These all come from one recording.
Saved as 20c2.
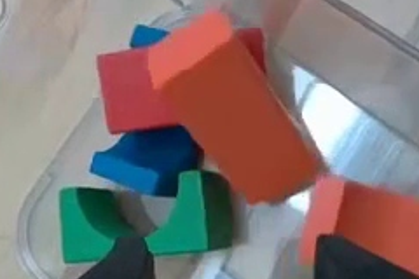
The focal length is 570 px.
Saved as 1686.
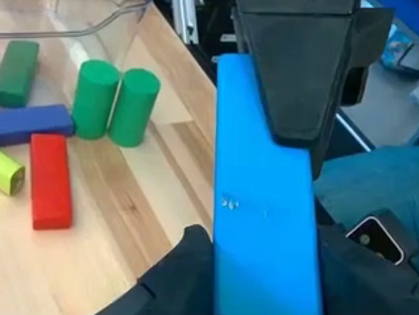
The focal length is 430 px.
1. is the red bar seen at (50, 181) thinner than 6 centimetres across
Yes.
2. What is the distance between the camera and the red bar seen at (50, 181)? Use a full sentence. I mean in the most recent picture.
The range from the camera to the red bar seen at (50, 181) is 29.4 centimetres.
